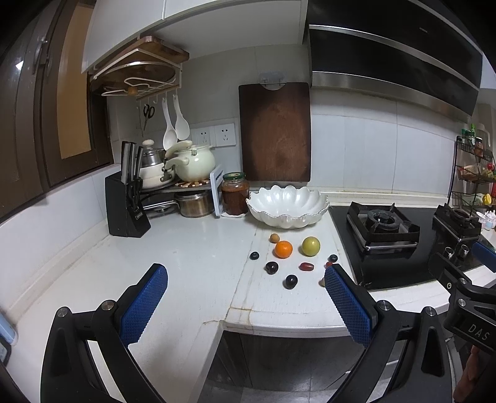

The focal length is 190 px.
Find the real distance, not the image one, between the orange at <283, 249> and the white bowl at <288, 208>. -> ~0.294 metres
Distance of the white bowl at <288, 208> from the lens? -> ~0.715 metres
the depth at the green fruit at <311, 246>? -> ~0.441 metres
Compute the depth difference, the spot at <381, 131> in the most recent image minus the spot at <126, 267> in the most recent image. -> ~0.137 metres
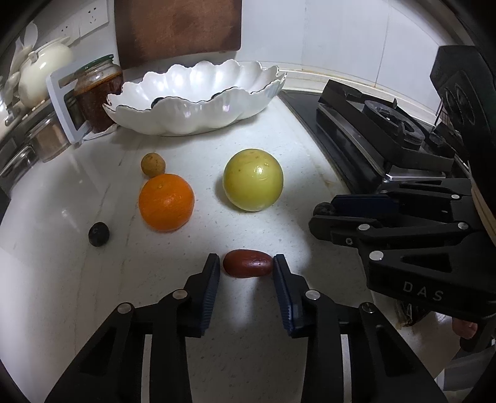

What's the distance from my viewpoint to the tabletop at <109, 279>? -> ~0.116 metres
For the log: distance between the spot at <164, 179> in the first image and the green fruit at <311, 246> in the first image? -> ~0.571 metres
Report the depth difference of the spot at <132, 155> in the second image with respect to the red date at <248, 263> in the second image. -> ~0.096 metres
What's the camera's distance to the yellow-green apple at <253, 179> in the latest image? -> ~0.130 metres
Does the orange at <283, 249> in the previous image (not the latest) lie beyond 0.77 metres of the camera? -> nope
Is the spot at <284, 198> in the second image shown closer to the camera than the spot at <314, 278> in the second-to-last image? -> yep
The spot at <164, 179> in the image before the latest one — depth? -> ~0.685 metres
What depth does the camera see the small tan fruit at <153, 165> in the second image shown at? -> ~0.169 metres
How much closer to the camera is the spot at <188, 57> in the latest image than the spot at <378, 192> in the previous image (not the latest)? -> 0.383 metres
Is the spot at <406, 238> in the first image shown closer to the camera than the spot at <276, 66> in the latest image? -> nope
